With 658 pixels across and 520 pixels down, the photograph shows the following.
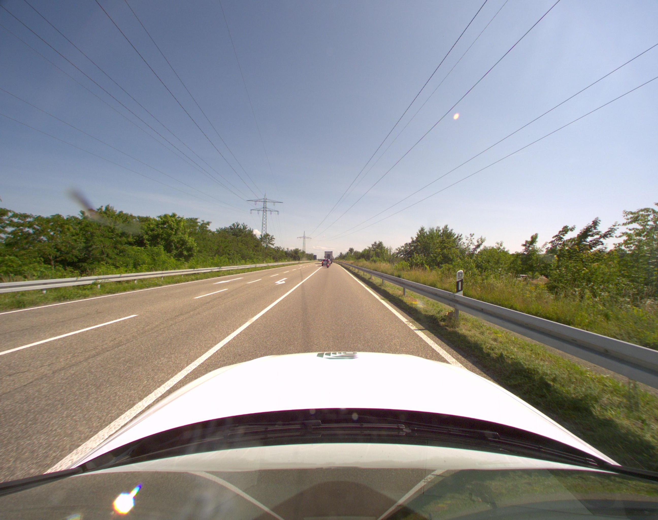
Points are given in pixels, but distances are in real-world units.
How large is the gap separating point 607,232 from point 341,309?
55.2 ft

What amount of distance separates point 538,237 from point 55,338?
2644 centimetres

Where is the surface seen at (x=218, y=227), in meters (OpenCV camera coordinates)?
(-31.31, -8.36, 66.89)

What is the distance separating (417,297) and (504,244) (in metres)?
20.6

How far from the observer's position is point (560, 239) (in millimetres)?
16961

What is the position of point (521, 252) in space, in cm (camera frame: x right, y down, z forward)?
(1568, -52, 2058)

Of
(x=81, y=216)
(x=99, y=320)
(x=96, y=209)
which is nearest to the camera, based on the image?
(x=99, y=320)

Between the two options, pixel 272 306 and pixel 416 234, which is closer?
pixel 272 306

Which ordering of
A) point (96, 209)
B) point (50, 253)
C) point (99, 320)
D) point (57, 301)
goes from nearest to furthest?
1. point (99, 320)
2. point (57, 301)
3. point (50, 253)
4. point (96, 209)

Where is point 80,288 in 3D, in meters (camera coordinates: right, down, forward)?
(-11.97, 1.38, 11.66)

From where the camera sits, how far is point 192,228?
32.7 m

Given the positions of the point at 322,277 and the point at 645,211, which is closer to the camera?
the point at 645,211

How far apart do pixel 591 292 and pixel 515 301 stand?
228cm

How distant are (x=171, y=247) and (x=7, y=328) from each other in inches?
861

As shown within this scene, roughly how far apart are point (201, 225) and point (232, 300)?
31.7 m

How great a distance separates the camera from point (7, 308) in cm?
731

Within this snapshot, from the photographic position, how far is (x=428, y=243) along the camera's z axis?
132 ft

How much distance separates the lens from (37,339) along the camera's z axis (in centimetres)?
475

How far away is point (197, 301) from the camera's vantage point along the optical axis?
9014 mm

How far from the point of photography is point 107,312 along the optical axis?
7133 mm

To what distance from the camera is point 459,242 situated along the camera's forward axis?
134 ft

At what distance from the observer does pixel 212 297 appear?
9.90 meters

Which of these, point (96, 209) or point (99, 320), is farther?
point (96, 209)
